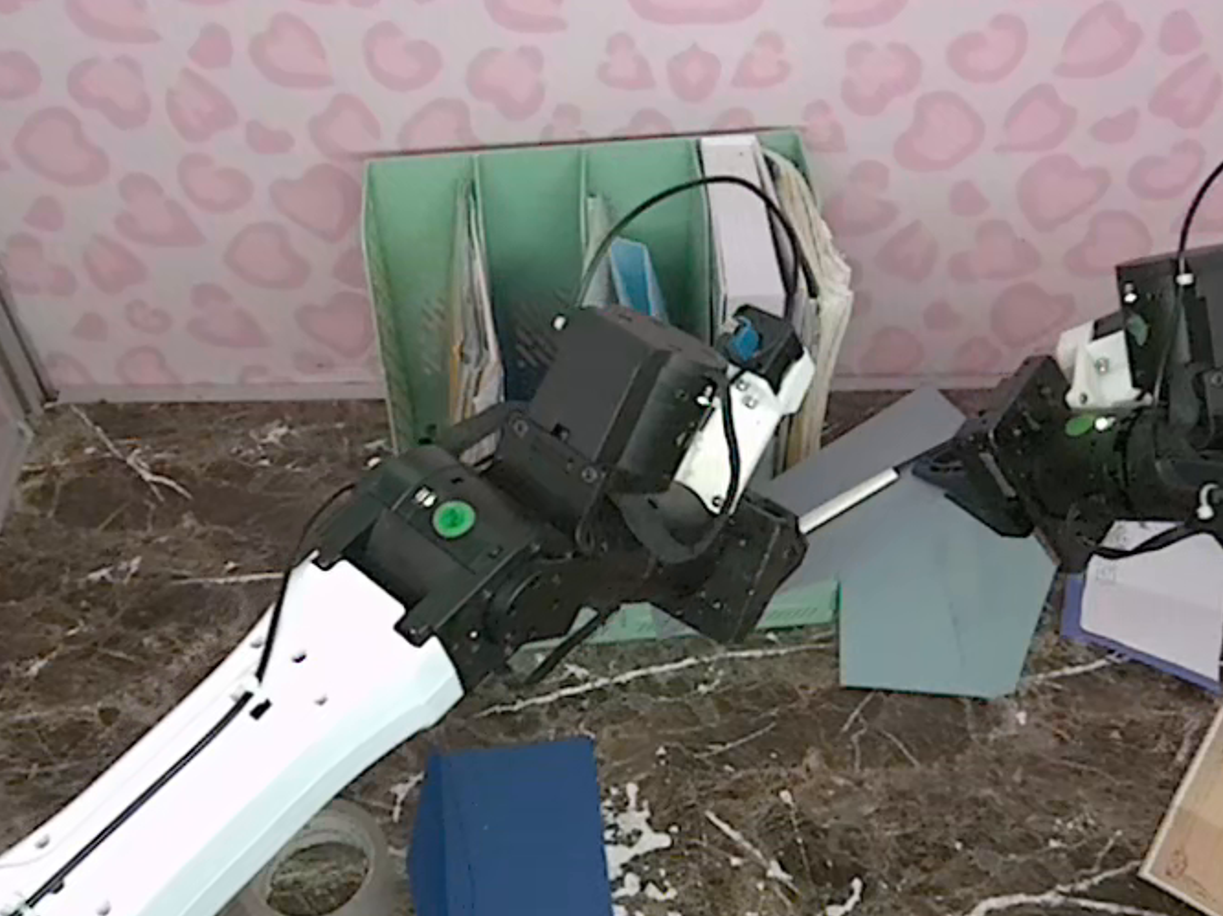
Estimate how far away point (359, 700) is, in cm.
46.9
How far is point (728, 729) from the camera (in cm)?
101.7
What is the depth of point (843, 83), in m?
1.052
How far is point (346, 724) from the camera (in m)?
0.467
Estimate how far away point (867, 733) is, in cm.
101.3
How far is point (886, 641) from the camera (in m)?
1.054
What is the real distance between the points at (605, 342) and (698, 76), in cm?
59.0
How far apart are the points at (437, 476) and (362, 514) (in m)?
0.031
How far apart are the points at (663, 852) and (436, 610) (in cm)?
52.4
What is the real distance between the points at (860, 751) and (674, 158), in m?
0.458
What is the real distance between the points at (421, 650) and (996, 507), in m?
0.361
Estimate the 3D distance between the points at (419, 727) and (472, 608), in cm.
5.7
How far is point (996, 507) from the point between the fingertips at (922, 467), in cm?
8.4
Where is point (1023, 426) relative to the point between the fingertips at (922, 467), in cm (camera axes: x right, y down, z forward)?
2.9, -1.8, -9.8
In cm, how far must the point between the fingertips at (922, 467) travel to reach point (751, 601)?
21.2
